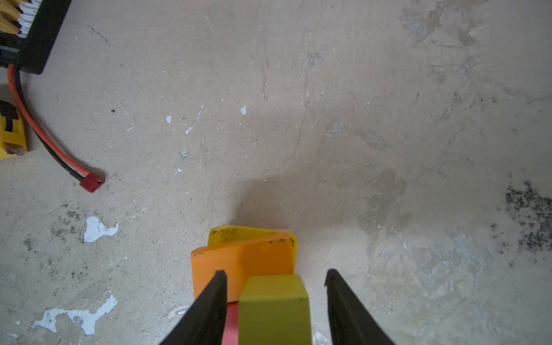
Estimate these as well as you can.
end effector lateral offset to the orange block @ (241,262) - Left by 0.02 m
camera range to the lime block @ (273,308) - 0.08 m
